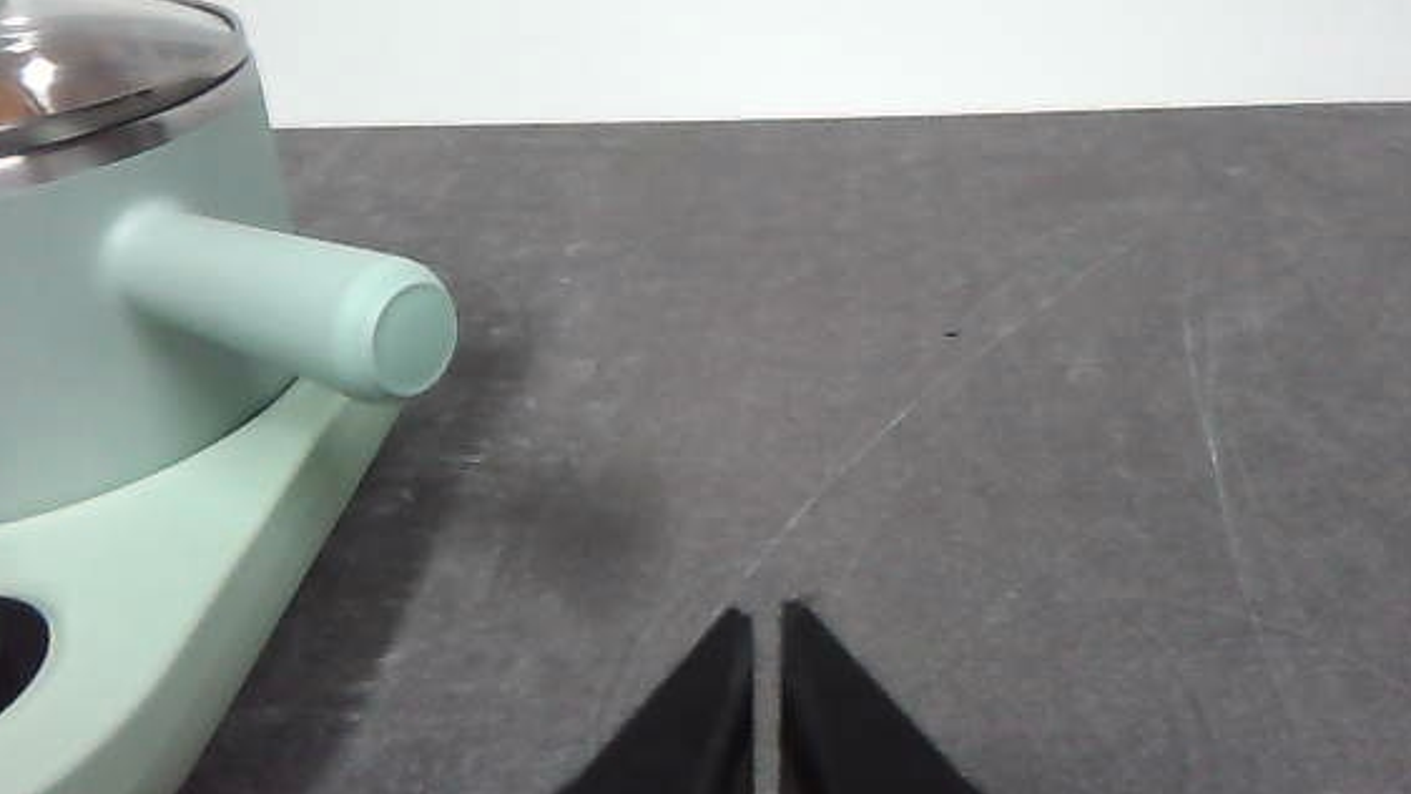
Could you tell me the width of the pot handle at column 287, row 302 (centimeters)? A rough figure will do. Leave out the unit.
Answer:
3
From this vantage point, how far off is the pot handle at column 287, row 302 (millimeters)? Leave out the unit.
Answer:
239
